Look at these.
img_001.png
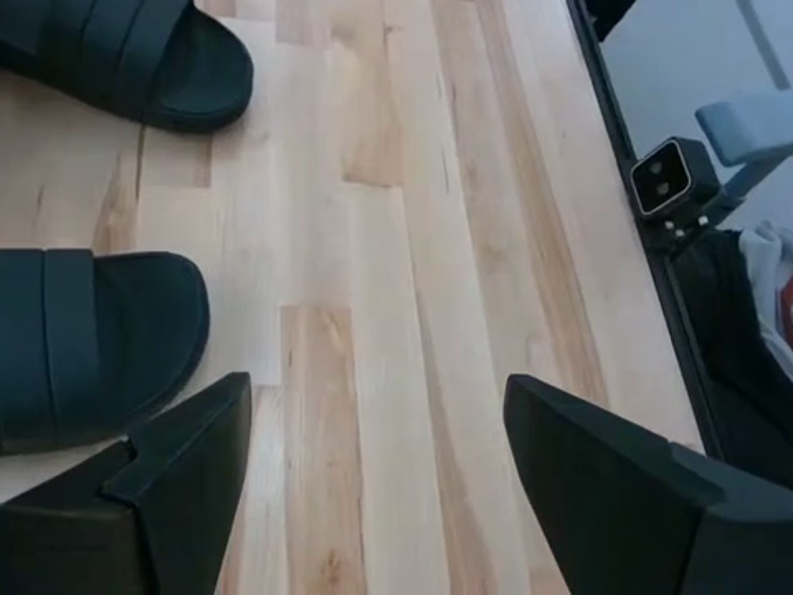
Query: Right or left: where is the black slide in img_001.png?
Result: Left.
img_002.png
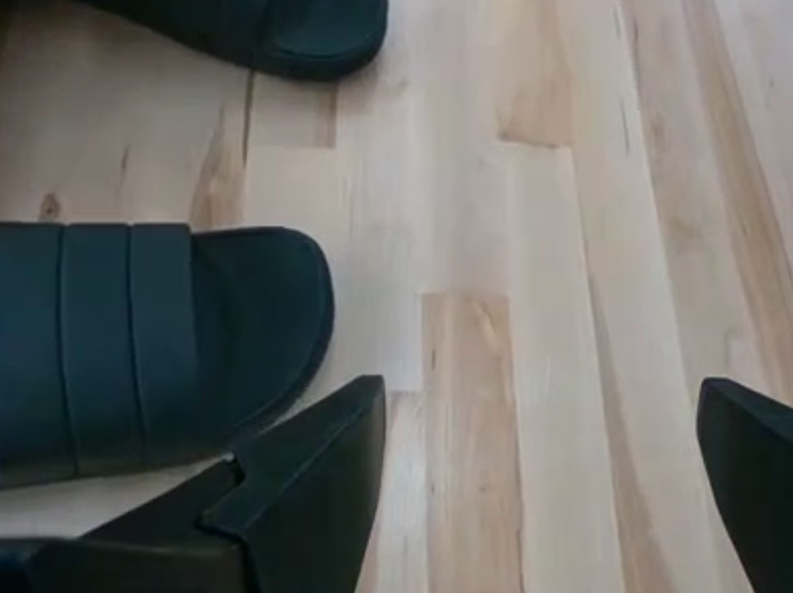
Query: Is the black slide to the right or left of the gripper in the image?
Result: Left.
